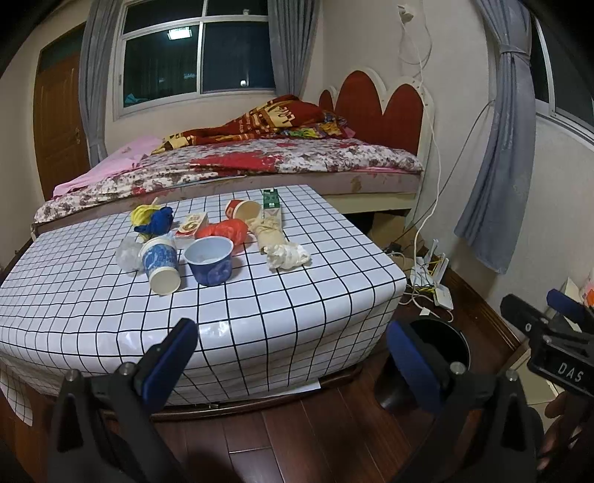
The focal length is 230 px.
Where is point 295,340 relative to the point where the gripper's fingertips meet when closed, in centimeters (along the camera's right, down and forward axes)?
(0.8, 9.5, 19.0)

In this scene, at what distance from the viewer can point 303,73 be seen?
66.34 inches

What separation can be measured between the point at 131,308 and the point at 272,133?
1.51 metres

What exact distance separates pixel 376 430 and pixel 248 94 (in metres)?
2.49

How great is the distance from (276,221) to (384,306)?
0.27 metres

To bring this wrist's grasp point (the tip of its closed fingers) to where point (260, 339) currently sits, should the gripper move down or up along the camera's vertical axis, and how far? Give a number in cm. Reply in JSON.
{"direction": "down", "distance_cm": 8.4}

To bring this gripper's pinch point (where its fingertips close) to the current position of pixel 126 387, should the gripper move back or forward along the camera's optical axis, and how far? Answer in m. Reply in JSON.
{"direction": "back", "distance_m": 0.074}

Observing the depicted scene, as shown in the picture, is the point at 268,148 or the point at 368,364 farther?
the point at 268,148

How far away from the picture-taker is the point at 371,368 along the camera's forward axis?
2.123 ft

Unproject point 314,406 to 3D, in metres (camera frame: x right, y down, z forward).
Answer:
(0.070, 0.438, 0.544)

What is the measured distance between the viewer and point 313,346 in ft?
1.18

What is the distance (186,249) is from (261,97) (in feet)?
6.88

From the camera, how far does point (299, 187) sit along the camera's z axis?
745 millimetres

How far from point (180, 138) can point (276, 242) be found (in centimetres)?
135.2

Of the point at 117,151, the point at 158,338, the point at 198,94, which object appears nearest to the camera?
the point at 158,338

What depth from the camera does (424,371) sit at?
7.1 centimetres

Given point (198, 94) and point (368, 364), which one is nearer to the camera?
point (368, 364)

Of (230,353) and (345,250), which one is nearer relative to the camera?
(230,353)

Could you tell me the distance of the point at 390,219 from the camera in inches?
45.41

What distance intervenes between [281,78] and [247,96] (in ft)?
1.22

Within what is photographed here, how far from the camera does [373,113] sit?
1215mm

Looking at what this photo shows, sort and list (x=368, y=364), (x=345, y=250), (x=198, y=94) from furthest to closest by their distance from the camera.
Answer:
(x=198, y=94) → (x=368, y=364) → (x=345, y=250)

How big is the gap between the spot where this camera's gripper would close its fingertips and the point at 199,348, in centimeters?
20.9

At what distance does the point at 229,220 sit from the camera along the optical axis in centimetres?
43.1

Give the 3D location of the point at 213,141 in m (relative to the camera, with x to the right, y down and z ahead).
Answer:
(-0.512, -0.751, 1.326)

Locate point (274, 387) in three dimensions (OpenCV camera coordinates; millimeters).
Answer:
(-35, 291, 433)

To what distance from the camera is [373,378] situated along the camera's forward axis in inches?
24.08
